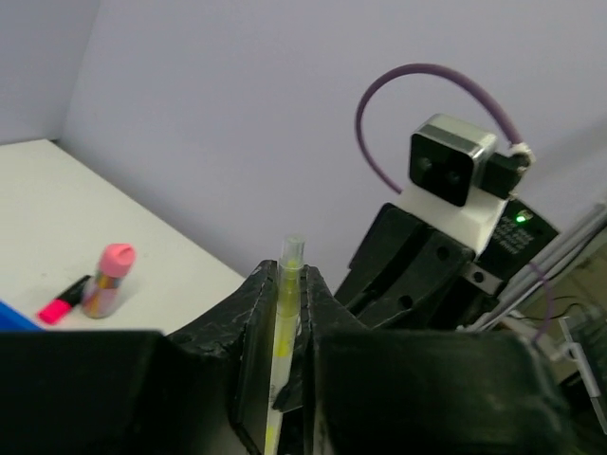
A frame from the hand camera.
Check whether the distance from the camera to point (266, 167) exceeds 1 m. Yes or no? No.
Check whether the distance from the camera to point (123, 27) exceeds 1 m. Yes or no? No.
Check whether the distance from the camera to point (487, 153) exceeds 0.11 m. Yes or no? Yes.
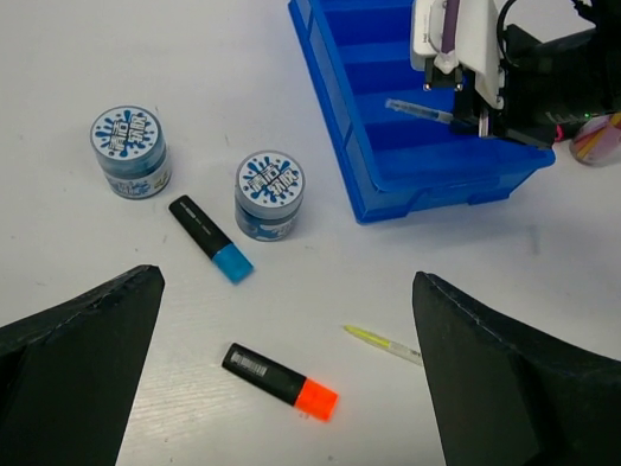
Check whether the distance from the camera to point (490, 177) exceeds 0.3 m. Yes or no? Yes.
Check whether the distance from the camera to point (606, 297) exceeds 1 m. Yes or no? No.
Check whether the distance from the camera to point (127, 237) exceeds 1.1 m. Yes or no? No.
